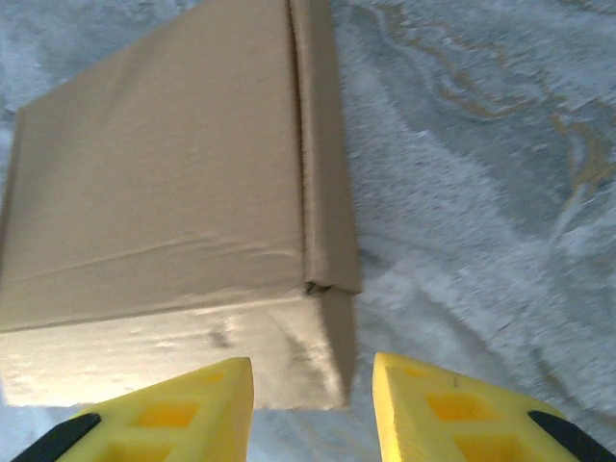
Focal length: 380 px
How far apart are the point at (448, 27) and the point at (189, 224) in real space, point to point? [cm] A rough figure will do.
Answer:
About 14 cm apart.
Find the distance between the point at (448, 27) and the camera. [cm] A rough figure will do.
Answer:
The point at (448, 27) sits about 16 cm away.
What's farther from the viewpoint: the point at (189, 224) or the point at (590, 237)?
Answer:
It's the point at (189, 224).
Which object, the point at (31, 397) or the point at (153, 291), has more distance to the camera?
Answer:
The point at (31, 397) is further away.
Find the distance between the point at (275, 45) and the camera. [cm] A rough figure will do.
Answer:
Somewhere near 14 cm.
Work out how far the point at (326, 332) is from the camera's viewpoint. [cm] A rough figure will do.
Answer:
The point at (326, 332) sits about 12 cm away.
